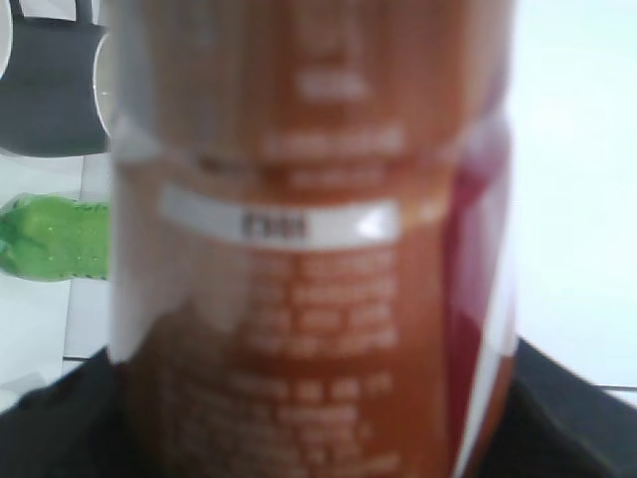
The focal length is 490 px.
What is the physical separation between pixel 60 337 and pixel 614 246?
0.509m

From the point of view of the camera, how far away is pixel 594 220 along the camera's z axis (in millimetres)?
487

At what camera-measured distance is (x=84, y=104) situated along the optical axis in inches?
12.48

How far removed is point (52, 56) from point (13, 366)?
0.691 ft

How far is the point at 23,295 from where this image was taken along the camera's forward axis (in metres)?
0.343

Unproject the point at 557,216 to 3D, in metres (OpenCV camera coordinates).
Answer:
(0.234, -0.004, 0.485)

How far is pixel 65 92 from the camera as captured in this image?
0.317 metres

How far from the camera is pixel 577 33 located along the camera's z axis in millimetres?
474

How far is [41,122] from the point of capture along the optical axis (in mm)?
313

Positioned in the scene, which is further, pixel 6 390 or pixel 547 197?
pixel 547 197

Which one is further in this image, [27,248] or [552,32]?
[552,32]

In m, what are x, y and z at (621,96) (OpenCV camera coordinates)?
(0.292, -0.121, 0.478)

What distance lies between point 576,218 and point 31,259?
0.470 metres

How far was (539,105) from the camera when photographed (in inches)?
18.84

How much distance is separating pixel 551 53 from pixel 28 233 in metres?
0.472

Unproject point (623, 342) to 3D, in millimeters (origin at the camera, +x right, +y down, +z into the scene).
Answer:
(305, 122, 496)

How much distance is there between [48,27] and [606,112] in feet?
1.592

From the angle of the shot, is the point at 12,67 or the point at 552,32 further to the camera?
the point at 552,32

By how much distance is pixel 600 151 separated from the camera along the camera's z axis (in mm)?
482

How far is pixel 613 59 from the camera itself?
47.6cm

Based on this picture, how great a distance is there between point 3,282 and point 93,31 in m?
0.181
